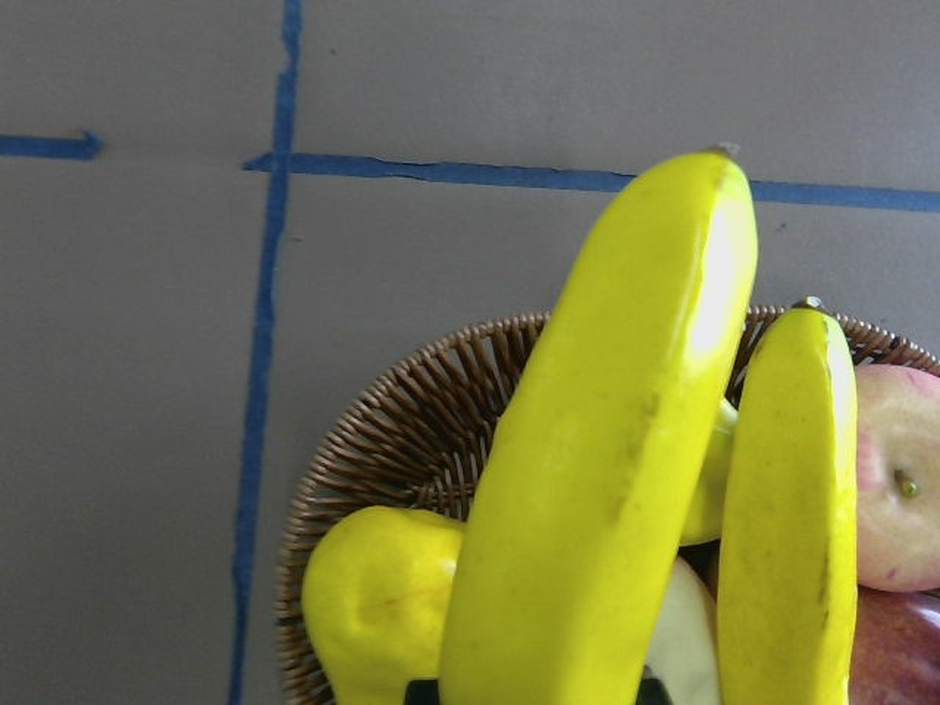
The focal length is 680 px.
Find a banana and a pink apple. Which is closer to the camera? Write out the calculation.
Banana: at (605, 426), depth ≈ 11.2 cm
Pink apple: at (899, 397), depth ≈ 24.1 cm
Depths: 11.2 < 24.1
Closer to the camera: banana
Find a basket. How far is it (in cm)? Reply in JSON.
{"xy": [409, 444], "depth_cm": 29.2}
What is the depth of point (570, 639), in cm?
10.9
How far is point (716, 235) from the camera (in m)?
0.122
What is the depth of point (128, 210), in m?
0.327
